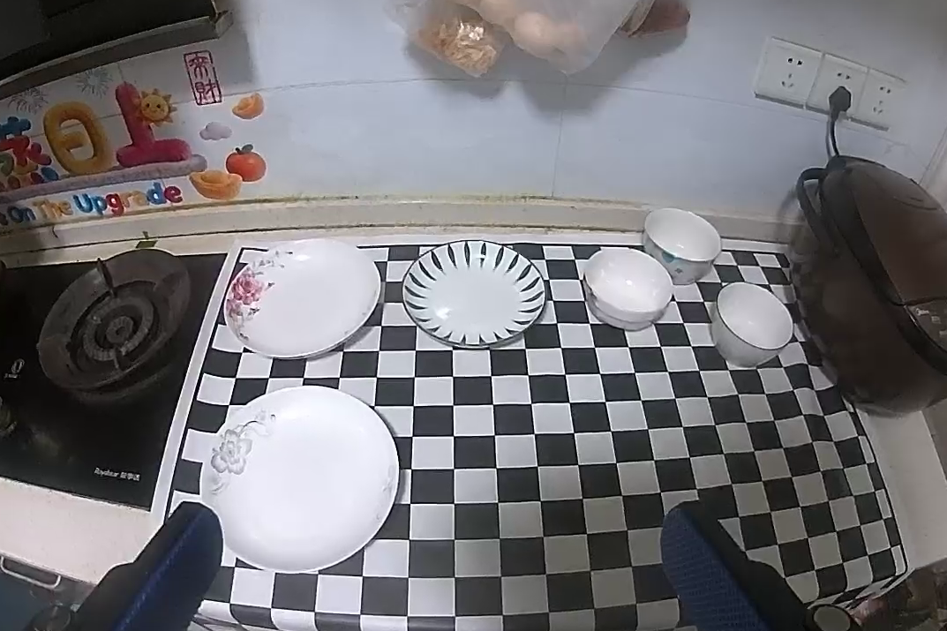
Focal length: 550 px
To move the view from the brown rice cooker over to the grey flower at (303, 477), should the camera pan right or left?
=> Left
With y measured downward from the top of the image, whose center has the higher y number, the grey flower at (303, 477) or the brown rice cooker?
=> The grey flower
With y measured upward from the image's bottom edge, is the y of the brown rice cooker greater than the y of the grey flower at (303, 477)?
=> Yes
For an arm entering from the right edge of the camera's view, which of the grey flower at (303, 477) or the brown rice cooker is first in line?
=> The brown rice cooker
